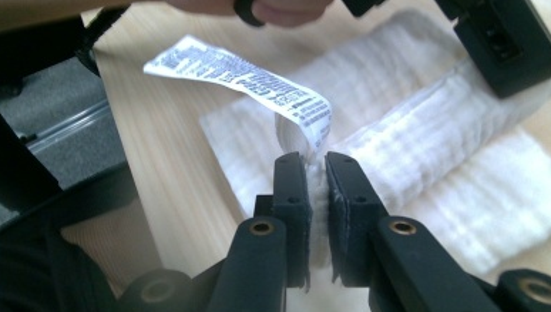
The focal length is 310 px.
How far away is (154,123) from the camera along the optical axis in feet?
0.665

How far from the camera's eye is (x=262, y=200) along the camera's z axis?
90mm

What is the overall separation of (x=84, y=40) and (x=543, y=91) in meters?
0.312

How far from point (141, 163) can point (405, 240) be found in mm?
163

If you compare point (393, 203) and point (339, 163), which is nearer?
point (339, 163)

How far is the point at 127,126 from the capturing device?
206mm

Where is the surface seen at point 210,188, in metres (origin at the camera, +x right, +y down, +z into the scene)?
(-0.035, 0.018, 0.167)

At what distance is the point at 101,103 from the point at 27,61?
32.3 cm

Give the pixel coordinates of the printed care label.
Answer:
(248,77)

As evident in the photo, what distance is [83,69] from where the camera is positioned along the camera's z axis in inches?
56.04

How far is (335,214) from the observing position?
0.273ft

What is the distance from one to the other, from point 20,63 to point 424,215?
1601 millimetres

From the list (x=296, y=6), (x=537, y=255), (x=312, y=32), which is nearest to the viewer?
(x=537, y=255)

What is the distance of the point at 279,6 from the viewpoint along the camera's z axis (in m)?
0.156

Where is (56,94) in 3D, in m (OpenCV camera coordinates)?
(-0.937, -0.262, 1.348)

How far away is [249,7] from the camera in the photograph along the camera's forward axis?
0.165m

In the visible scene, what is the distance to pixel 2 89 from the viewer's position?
144.2 centimetres

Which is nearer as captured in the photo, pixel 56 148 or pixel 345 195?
pixel 345 195
